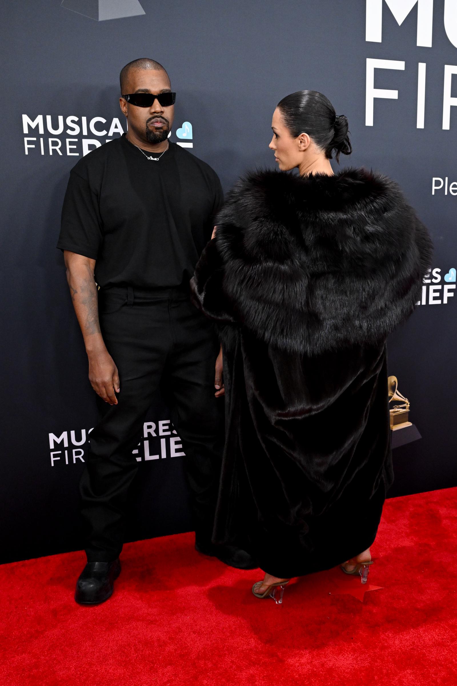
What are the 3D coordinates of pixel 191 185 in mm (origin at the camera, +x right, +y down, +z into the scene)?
(-142, -611, 2002)

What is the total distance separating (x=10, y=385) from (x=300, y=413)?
49.0 inches

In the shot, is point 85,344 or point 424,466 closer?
point 85,344

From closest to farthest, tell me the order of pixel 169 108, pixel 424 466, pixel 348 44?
pixel 169 108 < pixel 348 44 < pixel 424 466

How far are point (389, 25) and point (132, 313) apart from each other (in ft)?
5.94

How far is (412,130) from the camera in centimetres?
253

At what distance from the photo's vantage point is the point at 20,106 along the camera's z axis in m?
1.98

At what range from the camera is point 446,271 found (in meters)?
2.74

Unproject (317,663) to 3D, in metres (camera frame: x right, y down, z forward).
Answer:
(0.29, 1.04, 1.67)

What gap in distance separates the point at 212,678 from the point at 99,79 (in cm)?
219

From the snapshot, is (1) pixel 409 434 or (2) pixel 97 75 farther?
(1) pixel 409 434

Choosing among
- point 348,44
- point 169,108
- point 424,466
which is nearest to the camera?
point 169,108

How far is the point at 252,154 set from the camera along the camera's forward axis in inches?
91.6

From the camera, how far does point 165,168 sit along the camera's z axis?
6.49 feet

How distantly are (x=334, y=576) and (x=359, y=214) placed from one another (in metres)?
1.46

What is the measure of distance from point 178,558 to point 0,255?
4.90 ft

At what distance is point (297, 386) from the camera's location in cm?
166

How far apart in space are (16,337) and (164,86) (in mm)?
1144

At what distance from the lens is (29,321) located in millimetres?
2148

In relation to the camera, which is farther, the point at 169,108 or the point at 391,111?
the point at 391,111

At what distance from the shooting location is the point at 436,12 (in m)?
2.45

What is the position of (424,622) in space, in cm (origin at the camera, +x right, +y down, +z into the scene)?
(70, 100, 184)

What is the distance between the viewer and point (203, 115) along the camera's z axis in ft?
7.27
